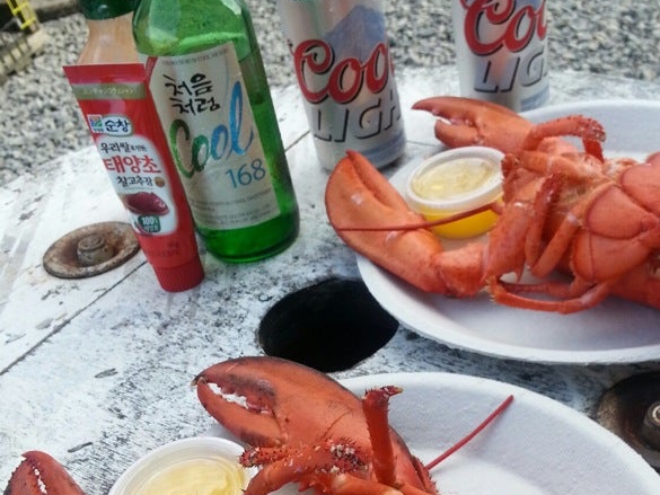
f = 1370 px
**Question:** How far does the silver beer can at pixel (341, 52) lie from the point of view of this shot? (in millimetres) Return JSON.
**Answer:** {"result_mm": 734}

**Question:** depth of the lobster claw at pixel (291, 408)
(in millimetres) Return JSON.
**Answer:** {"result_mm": 582}

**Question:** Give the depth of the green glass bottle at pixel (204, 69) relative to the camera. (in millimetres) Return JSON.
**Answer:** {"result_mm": 650}

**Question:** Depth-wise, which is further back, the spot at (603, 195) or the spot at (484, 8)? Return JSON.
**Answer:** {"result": "spot at (484, 8)"}

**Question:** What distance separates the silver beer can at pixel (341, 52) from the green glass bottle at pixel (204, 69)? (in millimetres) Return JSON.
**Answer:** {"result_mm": 107}

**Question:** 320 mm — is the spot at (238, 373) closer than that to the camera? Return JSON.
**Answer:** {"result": false}

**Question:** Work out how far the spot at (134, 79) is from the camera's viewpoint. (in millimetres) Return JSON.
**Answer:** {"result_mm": 628}

